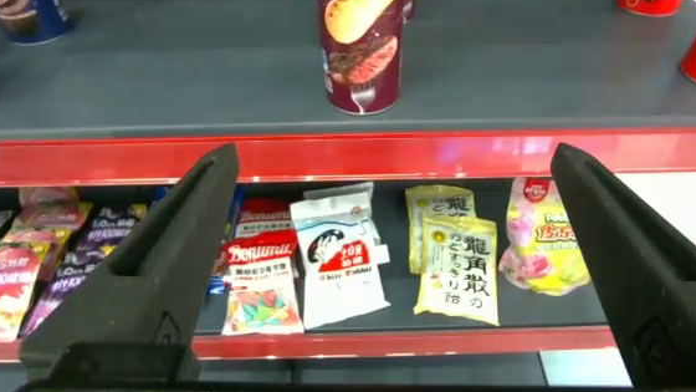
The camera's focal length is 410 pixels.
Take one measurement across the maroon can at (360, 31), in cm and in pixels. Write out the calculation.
Real size ≈ 5.9 cm
Edges: (320, 31), (400, 31)
Size in the image = 400 − 320 = 80 px
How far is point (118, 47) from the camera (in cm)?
44.9
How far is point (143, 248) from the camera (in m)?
0.085
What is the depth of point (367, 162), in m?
0.337
